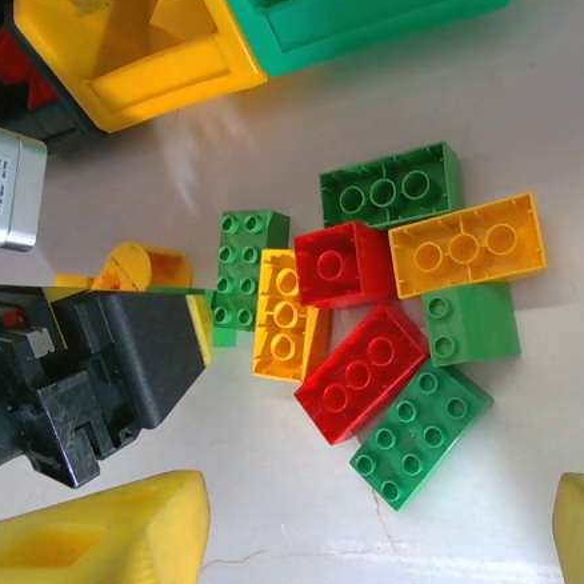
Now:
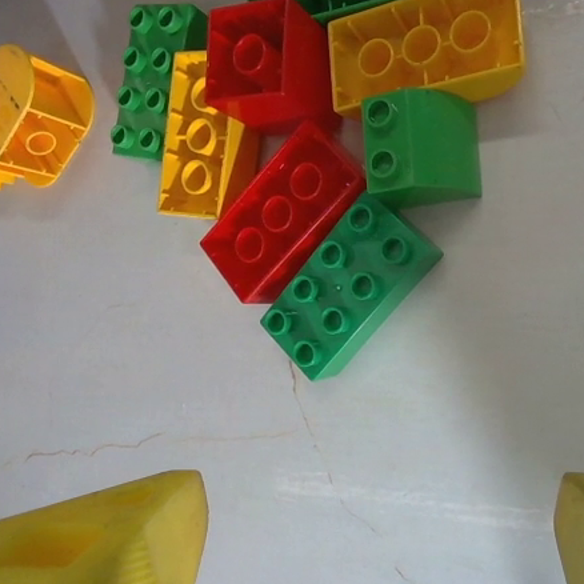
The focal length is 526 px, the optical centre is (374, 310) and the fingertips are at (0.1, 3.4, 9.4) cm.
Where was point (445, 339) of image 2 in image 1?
[501, 469]
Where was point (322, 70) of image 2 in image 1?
[386, 266]
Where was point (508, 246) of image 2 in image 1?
[546, 393]
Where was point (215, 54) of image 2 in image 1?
[302, 266]
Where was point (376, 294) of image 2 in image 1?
[444, 442]
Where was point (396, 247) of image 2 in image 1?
[458, 405]
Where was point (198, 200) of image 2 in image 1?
[285, 365]
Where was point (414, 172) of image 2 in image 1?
[468, 351]
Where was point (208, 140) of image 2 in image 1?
[292, 317]
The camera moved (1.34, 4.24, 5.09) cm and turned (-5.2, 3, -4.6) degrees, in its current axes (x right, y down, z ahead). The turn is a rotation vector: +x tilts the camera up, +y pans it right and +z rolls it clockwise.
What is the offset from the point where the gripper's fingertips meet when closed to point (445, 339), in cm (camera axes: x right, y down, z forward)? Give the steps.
Match in image 1: (501, 469)
Lens distortion: small
Without the rotation = (501, 469) rotated by (5.2, -3, 4.6) degrees = (459, 425)
Shift in y = 425 − 339 = 86 px
Pixels from centre = 425 − 310 = 115 px
Depth = (focal length × move down − pixels from centre × move ahead) ÷ shift = (526 × 4.24 − 115 × 5.09) ÷ 86 = (2230.24 − 585.35) ÷ 86 = 1644.89 ÷ 86 = 19.1 cm
Right of the camera = (x − centre x) × depth ÷ focal length = (445 − 374) × 19.1 ÷ 526 = 2.6 cm
Down from the camera = (y − centre y) × depth ÷ focal length = (339 − 310) × 19.1 ÷ 526 = 1.1 cm
From the fingertips = (right, down, depth) − fingertips = (2.6, 1.1, 19.1) − (0.1, 3.4, 9.4) = (2.5, -2.3, 9.7) cm
Would closing now pinch that exact spot? no
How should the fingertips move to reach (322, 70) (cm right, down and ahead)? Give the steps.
Match in image 1: (386, 266)
Lens distortion: small
Without the rotation = (386, 266) rotated by (5.2, -3, 4.6) degrees = (364, 217)
Shift in y = 217 − 70 = 147 px
Pixels from centre = 217 − 310 = -93 px
Depth = (focal length × move down − pixels from centre × move ahead) ÷ shift = (526 × 4.24 − (-93) × 5.09) ÷ 147 = (2230.24 − (-473.37)) ÷ 147 = 2703.61 ÷ 147 = 18.4 cm
Right of the camera = (x − centre x) × depth ÷ focal length = (322 − 374) × 18.4 ÷ 526 = -1.8 cm
Down from the camera = (y − centre y) × depth ÷ focal length = (70 − 310) × 18.4 ÷ 526 = -8.4 cm
From the fingertips = (right, down, depth) − fingertips = (-1.8, -8.4, 18.4) − (0.1, 3.4, 9.4) = (-1.9, -11.8, 9.0) cm
Would closing now pinch that exact spot? no
